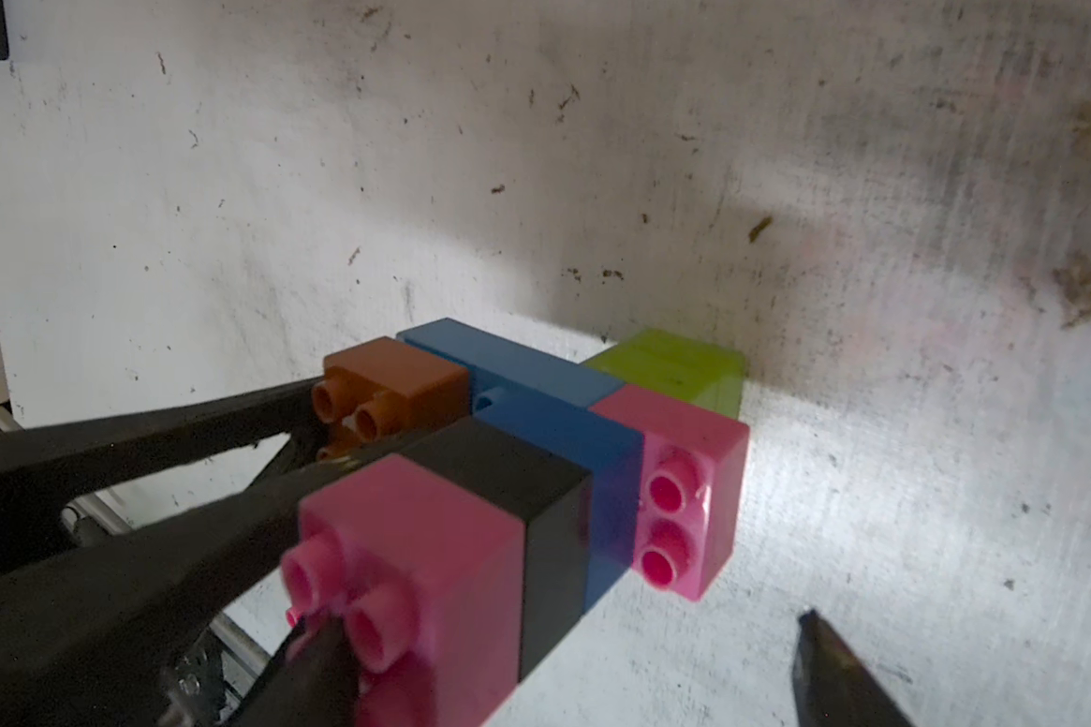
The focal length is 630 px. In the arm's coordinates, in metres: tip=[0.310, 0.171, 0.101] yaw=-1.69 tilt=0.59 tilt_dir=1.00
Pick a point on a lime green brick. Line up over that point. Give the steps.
Lime green brick: at (676, 366)
Spot straight below the gripper: (691, 519)
Error right in the picture ≈ -0.020 m
Error up in the picture ≈ 0.017 m
Picture right, in the arm's axes = (cos(yaw), sin(yaw)) = (cos(-1.69), sin(-1.69)) = (-0.119, -0.993)
Picture up, in the arm's axes = (-sin(yaw), cos(yaw)) = (0.993, -0.119)
Move = error right × picture right + error up × picture up = -0.020 × (-0.119, -0.993) + 0.017 × (0.993, -0.119) = (0.019, 0.018) m
Goal = tip + move = (0.310, 0.171) + (0.019, 0.018) = (0.329, 0.189) m
Distance to move = √(0.019² + 0.018²) = 0.026 m
Already lined up (within 0.02 m)? 0.026 ≥ 0.02, so no
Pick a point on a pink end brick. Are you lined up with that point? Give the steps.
Pink end brick: at (433, 610)
Spot straight below the gripper: (691, 519)
Error right in the picture ≈ -0.016 m
Error up in the picture ≈ 0.010 m (as if seen from straight overhead; perspective puts the point's pixel below the landing spot)
Picture right, in the arm's axes = (cos(yaw), sin(yaw)) = (cos(-1.69), sin(-1.69)) = (-0.119, -0.993)
Picture up, in the arm's axes = (-sin(yaw), cos(yaw)) = (0.993, -0.119)
Move = error right × picture right + error up × picture up = -0.016 × (-0.119, -0.993) + 0.010 × (0.993, -0.119) = (0.012, 0.015) m
Goal = tip + move = (0.310, 0.171) + (0.012, 0.015) = (0.322, 0.186) m
Distance to move = √(0.012² + 0.015²) = 0.019 m
Lined up (within 0.02 m)? 0.019 < 0.02, so yes
